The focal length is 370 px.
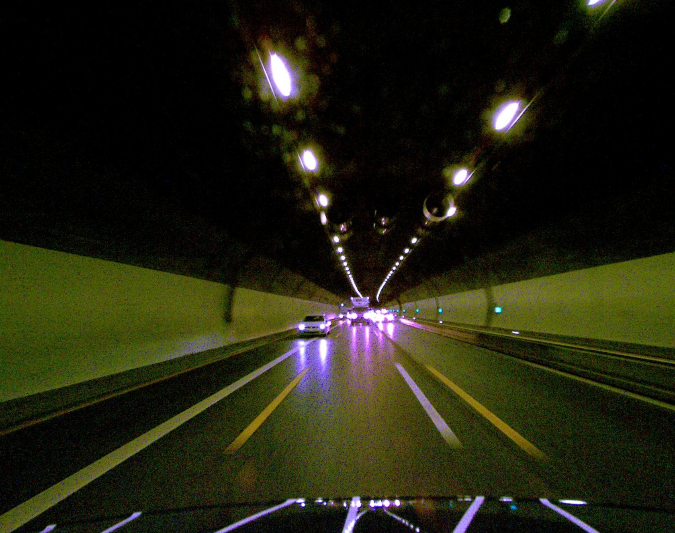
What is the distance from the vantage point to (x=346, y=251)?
36.9 metres

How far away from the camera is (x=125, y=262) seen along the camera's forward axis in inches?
415

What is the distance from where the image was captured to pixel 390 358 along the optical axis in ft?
36.0

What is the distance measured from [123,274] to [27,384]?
386cm

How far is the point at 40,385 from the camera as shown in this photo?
7603 mm

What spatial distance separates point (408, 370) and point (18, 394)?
800cm

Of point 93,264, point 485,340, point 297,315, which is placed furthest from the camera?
point 297,315

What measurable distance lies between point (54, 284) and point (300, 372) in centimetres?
592

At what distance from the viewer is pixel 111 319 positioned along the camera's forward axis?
10169 millimetres

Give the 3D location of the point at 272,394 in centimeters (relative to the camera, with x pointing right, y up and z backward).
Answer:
(-133, -265, -739)

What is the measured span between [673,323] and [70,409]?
52.8 ft

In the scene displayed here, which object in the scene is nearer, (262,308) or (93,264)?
(93,264)

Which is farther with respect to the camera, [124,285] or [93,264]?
[124,285]

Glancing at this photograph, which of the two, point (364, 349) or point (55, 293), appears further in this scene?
point (364, 349)

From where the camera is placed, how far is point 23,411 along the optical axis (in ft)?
21.8

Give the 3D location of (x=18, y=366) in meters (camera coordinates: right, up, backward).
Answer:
(-6.21, -1.98, -7.31)

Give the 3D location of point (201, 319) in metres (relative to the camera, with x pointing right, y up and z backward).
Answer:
(-5.73, -2.32, -15.70)

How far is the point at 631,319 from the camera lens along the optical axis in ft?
42.0

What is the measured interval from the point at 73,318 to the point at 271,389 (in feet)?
16.6

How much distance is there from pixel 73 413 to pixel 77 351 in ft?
9.55

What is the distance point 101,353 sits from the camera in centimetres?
952

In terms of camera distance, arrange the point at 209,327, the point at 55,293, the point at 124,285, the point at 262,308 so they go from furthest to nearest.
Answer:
the point at 262,308, the point at 209,327, the point at 124,285, the point at 55,293

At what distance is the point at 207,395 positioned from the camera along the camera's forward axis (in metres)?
7.50
